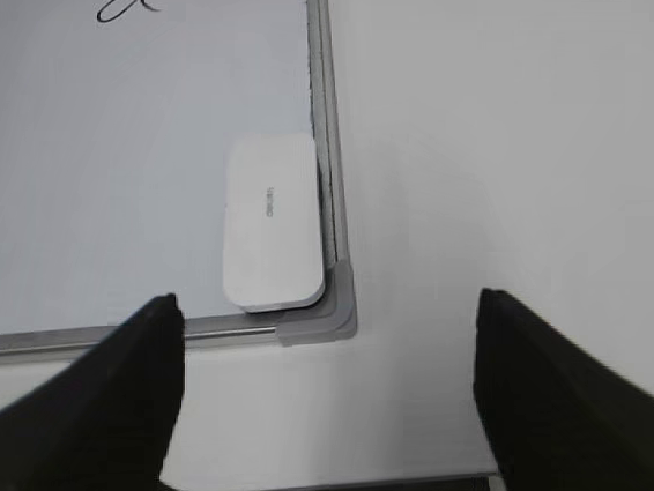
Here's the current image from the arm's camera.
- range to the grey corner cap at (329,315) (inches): 13.8
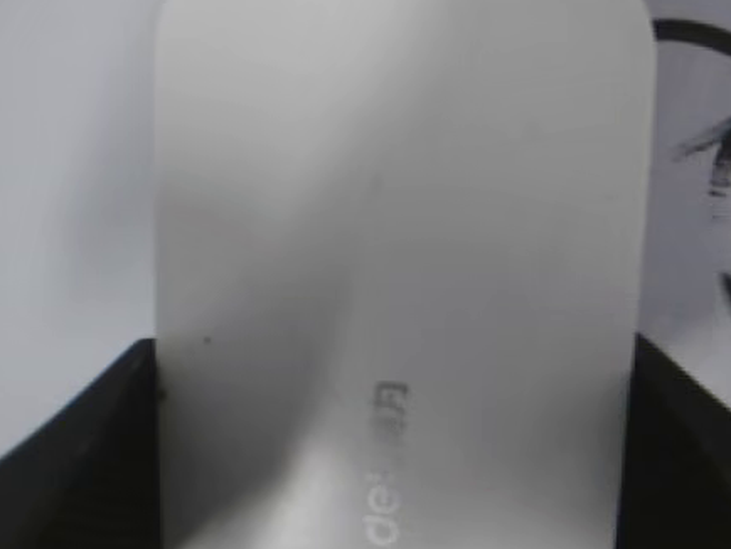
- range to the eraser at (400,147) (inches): 4.1
